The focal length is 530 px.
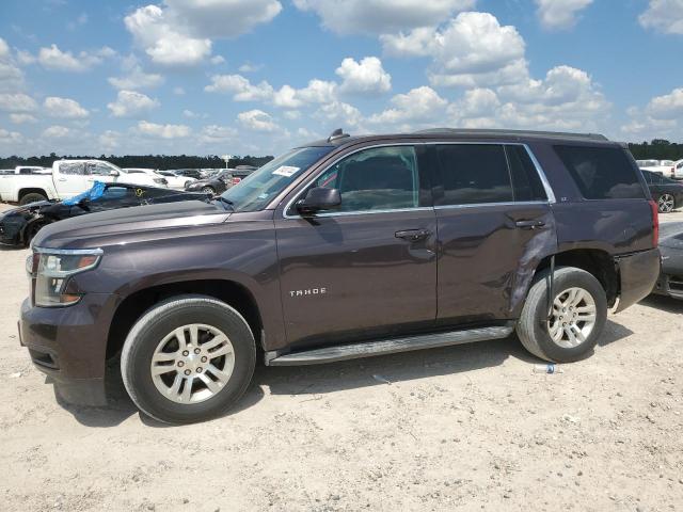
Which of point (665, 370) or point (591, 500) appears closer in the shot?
point (591, 500)

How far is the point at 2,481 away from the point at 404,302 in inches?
106

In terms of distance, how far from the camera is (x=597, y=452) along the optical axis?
314 centimetres

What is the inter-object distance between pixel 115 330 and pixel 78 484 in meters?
1.07

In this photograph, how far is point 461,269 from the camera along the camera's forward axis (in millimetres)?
4020

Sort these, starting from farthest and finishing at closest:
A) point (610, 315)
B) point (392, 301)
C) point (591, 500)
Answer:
point (610, 315) → point (392, 301) → point (591, 500)

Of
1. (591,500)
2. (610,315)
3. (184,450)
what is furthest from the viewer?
(610,315)

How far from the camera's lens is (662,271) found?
6066 millimetres

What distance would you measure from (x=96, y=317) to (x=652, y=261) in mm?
4581

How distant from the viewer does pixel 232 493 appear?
110 inches

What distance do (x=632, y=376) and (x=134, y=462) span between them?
3750 mm

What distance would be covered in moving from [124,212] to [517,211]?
3.01 m

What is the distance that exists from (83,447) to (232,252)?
150 cm

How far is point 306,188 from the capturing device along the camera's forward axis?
374cm

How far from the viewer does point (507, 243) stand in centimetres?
416

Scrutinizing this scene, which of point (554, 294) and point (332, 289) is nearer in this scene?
point (332, 289)

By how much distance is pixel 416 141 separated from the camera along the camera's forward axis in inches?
160

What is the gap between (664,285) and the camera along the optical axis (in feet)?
20.0

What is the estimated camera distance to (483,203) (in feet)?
13.6

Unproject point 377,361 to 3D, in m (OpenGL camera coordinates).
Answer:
(0.31, -0.91, -4.60)

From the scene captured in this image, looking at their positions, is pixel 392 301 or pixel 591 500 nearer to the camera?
pixel 591 500

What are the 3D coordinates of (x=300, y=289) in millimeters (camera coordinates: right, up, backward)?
(-280, -229, -3604)

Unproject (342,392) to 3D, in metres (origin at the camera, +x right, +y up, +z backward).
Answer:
(0.00, -1.03, -3.99)
